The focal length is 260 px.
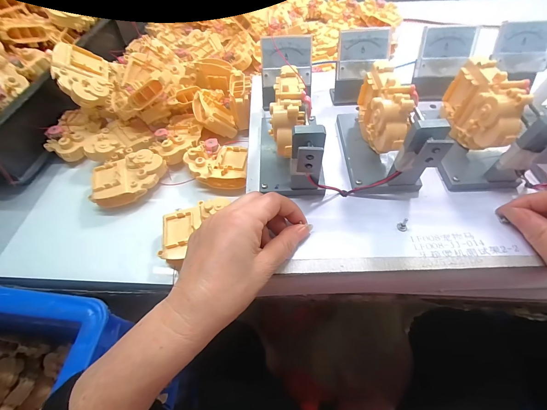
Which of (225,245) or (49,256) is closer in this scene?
(225,245)

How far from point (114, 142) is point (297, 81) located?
28.3 cm

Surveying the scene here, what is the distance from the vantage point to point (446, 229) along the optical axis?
0.243 metres

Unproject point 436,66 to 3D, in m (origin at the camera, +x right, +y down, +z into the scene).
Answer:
(0.208, -0.176, 0.326)

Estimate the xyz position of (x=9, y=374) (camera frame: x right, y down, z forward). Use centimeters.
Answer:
(-51.0, 32.8, 49.6)

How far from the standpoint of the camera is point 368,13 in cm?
55.0

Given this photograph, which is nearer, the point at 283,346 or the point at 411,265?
the point at 411,265

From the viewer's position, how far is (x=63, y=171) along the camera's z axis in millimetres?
390

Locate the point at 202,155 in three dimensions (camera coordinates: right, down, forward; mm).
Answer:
(-101, -70, 362)

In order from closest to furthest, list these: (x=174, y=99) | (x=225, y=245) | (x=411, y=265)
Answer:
(x=225, y=245) → (x=411, y=265) → (x=174, y=99)

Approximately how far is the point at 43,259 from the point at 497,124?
530mm

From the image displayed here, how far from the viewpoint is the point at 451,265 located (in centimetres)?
22.5

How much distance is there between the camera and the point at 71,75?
36.5 centimetres

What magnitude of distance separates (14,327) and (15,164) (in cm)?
36.0

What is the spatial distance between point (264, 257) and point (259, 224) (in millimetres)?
26

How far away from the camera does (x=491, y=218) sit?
249mm

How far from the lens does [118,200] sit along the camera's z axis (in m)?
0.346

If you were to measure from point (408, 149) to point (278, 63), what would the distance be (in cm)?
19.7

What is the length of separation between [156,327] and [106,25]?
61.5 cm

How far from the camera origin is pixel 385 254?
233mm

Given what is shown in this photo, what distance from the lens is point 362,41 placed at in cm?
32.0

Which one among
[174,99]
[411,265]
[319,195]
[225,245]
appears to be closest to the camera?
[225,245]

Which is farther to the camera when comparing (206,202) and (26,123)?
(26,123)
